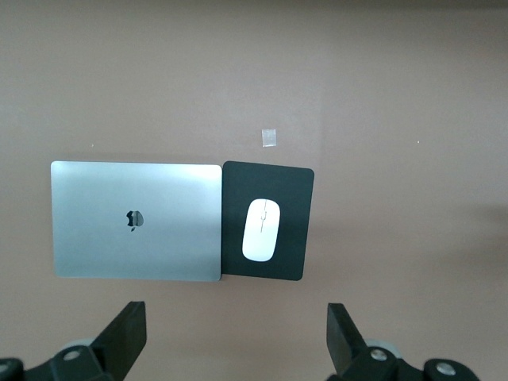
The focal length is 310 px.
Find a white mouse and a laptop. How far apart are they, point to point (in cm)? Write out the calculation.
White mouse: pixel (263, 214), depth ≈ 53.8 cm
Laptop: pixel (131, 220), depth ≈ 54.0 cm
Gap across the image ≈ 23.3 cm
Depth gap = 54.0 - 53.8 = 0.2 cm
Straight-line distance = √(gap across the image² + depth gap²) = √(23.3² + 0.2²) = 23.3 cm
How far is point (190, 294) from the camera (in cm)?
56.7
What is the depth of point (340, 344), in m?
0.124
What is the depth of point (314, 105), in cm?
53.3
